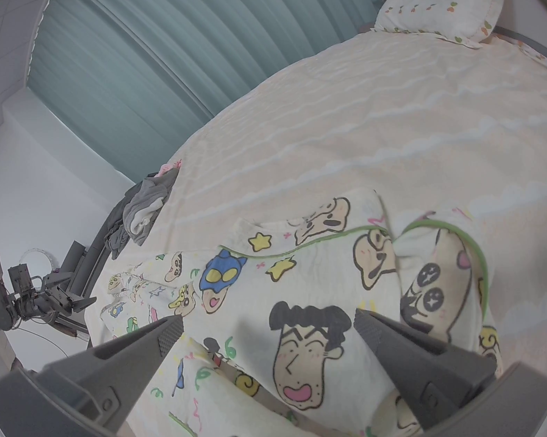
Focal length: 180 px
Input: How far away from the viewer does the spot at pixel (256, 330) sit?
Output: 0.092m.
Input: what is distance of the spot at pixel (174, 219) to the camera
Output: 0.360m.
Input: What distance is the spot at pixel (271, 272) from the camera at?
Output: 0.118m.
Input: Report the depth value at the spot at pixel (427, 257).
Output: 0.066m.
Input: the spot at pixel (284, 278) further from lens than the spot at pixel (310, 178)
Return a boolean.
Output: False
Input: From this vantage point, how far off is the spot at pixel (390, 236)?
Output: 0.111m.
